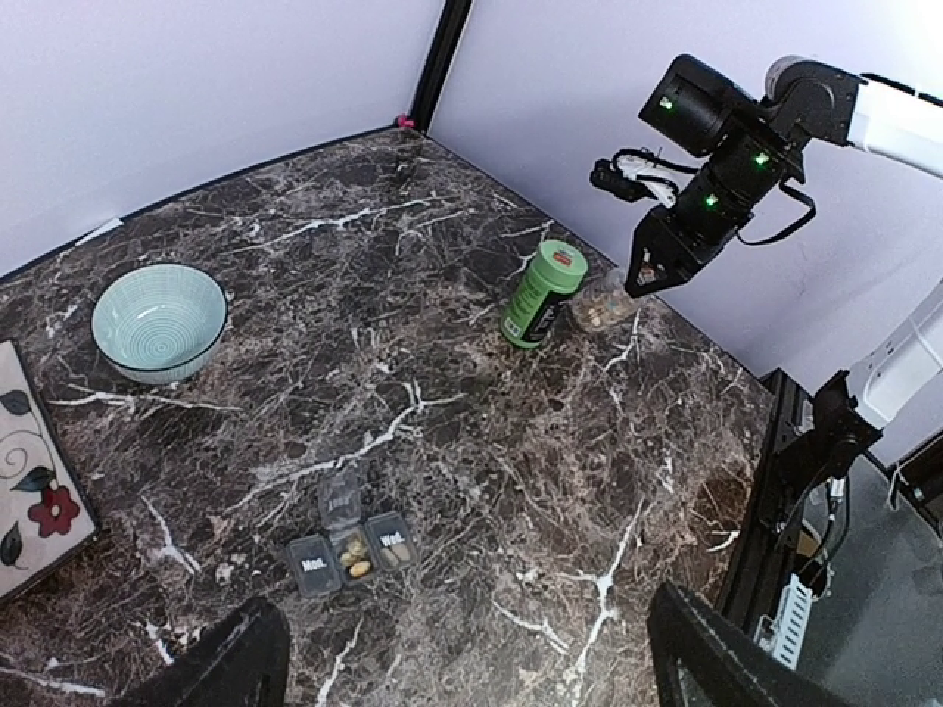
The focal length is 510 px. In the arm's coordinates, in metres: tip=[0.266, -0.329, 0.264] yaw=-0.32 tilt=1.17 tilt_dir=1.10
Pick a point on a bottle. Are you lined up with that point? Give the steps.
Bottle: at (557, 268)
Where the gripper would land, going straight down: (345, 691)
Error right in the image ≈ 0.135 m
Error up in the image ≈ 0.332 m
Image right, in the arm's axes = (cos(yaw), sin(yaw)) = (cos(-0.32), sin(-0.32)) = (0.949, -0.315)
Image up, in the arm's axes = (-sin(yaw), cos(yaw)) = (0.315, 0.949)
Move = error right * image right + error up * image up = 0.135 * (0.949, -0.315) + 0.332 * (0.315, 0.949) = (0.233, 0.273) m
Goal = tip + move = (0.266, -0.329) + (0.233, 0.273) = (0.499, -0.056) m
Distance to move = sqrt(0.233^2 + 0.273^2) = 0.359 m
Lined up (within 0.02 m)? 0.359 >= 0.02, so no
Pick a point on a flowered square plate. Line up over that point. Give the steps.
Flowered square plate: at (47, 522)
Where the gripper would land, going straight down: (345, 691)
Error right in the image ≈ -0.224 m
Error up in the image ≈ 0.066 m
Image right, in the arm's axes = (cos(yaw), sin(yaw)) = (cos(-0.32), sin(-0.32)) = (0.949, -0.315)
Image up, in the arm's axes = (-sin(yaw), cos(yaw)) = (0.315, 0.949)
Move = error right * image right + error up * image up = -0.224 * (0.949, -0.315) + 0.066 * (0.315, 0.949) = (-0.192, 0.133) m
Goal = tip + move = (0.266, -0.329) + (-0.192, 0.133) = (0.074, -0.196) m
Distance to move = sqrt((-0.192)^2 + 0.133^2) = 0.234 m
Already lined up (within 0.02 m)? 0.234 >= 0.02, so no
